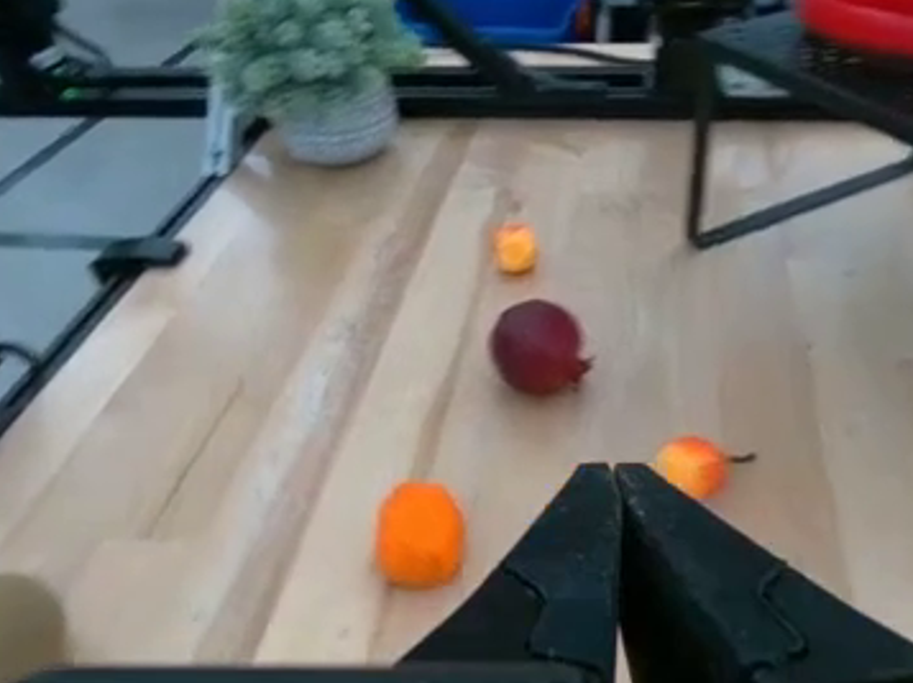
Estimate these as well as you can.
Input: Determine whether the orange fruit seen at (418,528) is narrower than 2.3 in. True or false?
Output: true
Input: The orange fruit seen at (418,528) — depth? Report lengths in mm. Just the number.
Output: 338
